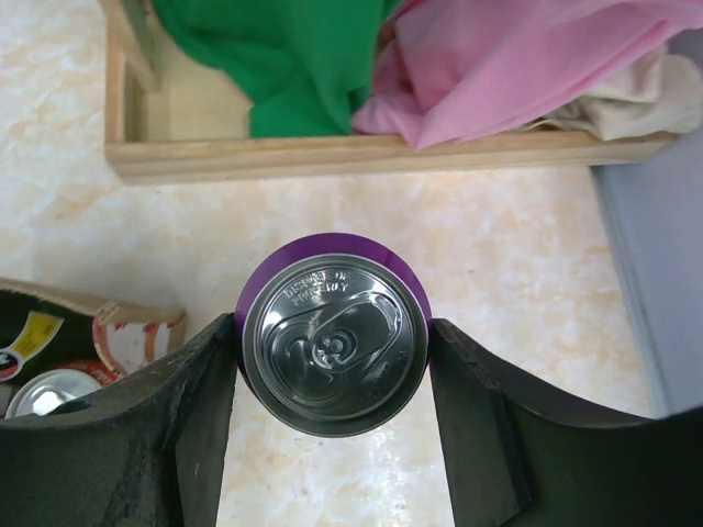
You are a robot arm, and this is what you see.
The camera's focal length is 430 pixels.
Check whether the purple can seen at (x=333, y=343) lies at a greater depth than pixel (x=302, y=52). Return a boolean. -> False
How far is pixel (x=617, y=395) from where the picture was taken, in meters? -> Depth: 0.433 m.
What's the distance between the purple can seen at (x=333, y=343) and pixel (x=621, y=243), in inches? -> 18.9 in
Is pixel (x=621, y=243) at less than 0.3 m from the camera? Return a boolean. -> False
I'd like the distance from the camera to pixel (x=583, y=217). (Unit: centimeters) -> The camera is 47.9 cm from pixel (x=583, y=217).
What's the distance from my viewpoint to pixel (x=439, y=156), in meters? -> Looks like 0.426 m.
